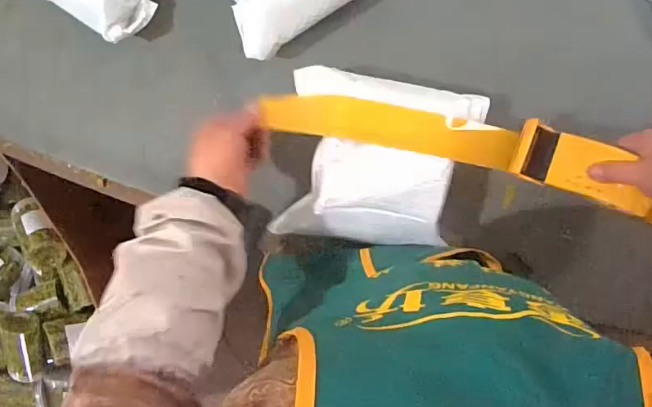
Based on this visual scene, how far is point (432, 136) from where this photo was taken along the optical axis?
1.754ft

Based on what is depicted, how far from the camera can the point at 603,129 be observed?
1.964ft

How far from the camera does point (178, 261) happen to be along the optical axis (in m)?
0.40

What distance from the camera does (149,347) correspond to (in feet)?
1.16

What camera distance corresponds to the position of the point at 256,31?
0.57 meters

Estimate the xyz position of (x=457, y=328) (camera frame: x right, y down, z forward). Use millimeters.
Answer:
(79, 75, 288)

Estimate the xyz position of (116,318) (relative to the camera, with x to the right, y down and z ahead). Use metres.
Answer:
(-0.160, 0.093, 0.360)

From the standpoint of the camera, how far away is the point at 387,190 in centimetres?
51.3

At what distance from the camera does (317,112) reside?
534mm

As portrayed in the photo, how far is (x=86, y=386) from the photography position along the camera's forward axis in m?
0.31

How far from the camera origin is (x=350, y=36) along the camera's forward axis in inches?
23.64

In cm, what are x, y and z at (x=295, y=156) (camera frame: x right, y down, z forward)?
(-3.7, -5.6, 60.4)
